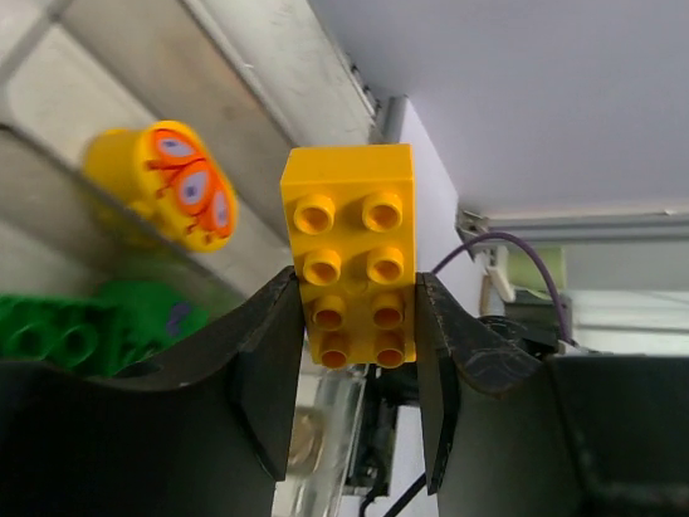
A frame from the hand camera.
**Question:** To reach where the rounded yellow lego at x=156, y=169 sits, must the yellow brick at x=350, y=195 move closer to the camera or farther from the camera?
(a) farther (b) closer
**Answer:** a

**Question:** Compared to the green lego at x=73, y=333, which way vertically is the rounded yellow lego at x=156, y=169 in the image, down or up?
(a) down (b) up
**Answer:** b

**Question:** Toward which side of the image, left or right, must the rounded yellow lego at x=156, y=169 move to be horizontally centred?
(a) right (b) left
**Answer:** a

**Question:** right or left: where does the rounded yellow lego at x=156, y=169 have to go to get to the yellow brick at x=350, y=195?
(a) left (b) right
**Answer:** b

